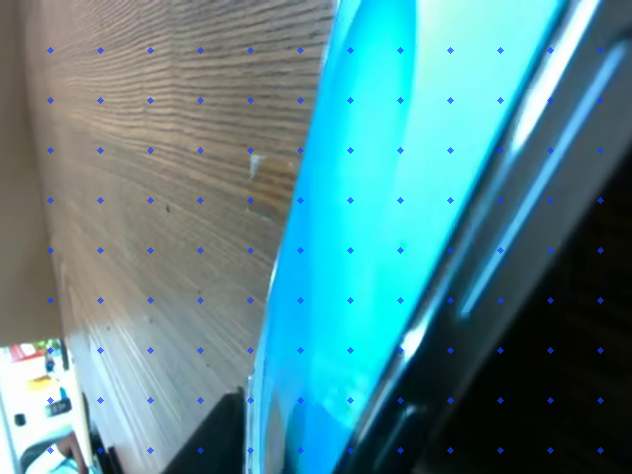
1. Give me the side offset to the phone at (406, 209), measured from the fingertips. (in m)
right: 0.017
